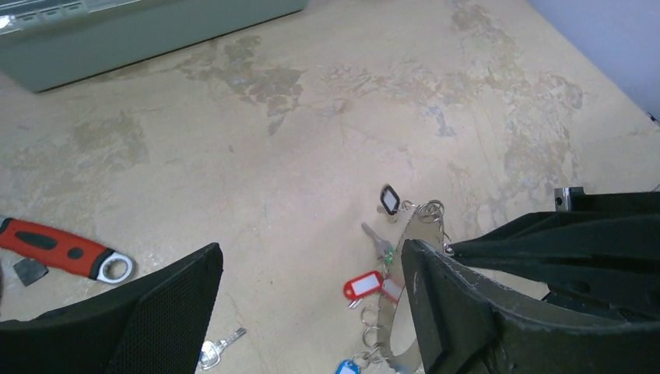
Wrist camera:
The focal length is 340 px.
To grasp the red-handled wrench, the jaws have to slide left.
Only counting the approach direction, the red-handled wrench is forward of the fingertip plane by 4 in.
